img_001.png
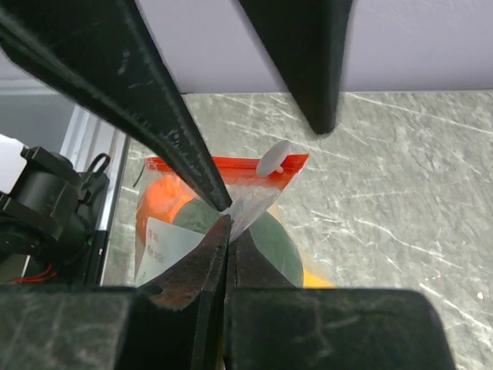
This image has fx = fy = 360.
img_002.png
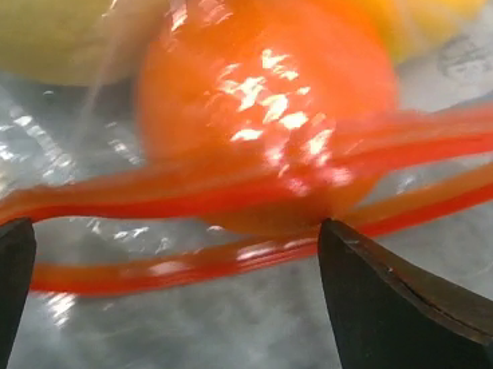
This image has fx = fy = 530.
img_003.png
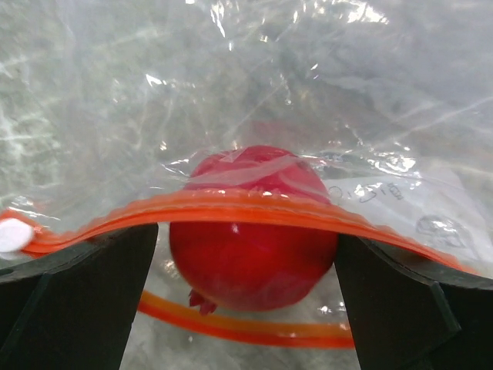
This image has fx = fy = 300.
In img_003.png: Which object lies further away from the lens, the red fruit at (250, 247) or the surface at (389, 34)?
the surface at (389, 34)

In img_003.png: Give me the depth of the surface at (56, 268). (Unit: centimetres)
8.0 cm

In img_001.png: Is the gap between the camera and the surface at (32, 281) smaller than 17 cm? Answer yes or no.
no

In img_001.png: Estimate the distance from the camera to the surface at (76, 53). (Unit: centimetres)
5.9 cm

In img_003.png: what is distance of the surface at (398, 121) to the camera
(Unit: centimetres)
20.0 cm

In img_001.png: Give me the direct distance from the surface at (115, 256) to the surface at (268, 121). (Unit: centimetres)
28.7 cm

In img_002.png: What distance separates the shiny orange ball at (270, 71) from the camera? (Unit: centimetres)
13.7 cm

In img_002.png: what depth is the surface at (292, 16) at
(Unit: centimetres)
14.3 cm

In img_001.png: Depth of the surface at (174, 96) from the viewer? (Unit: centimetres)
7.8 cm

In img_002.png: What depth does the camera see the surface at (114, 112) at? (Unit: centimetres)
19.5 cm

